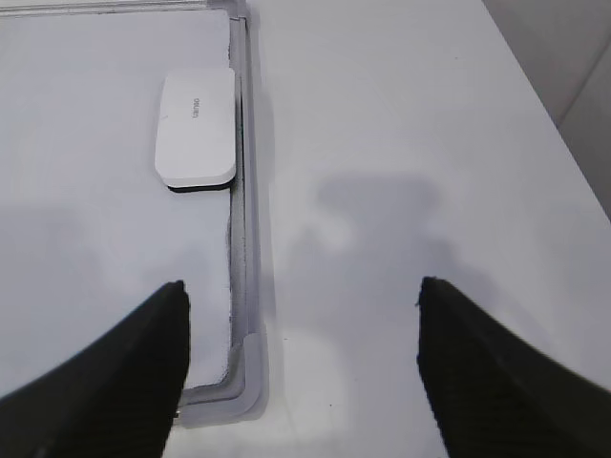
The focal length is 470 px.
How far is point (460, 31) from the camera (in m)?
0.522
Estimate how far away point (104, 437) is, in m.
0.073
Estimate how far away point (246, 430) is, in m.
0.281
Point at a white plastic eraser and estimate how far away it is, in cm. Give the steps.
Position in the image: (196, 128)
Opposite edges: (158, 128), (235, 128)
Apparent size = 235 - 158 = 77 px
Physical size: about 6.1 cm
Distance = focal length * physical size / apparent size = 470 * 6.1 / 77 = 37.2 cm
